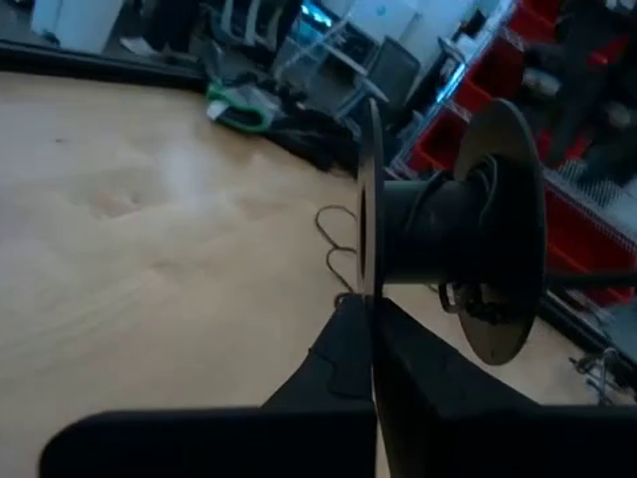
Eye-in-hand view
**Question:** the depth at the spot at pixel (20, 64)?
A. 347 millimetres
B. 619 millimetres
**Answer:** A

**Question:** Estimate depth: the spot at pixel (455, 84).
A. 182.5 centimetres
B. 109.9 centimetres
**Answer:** A

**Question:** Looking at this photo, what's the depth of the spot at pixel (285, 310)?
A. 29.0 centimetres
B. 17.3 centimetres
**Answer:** A

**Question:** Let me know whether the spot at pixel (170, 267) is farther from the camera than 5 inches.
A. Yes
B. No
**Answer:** A

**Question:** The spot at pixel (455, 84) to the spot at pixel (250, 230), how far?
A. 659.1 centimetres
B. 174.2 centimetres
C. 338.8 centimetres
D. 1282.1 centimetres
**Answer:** B

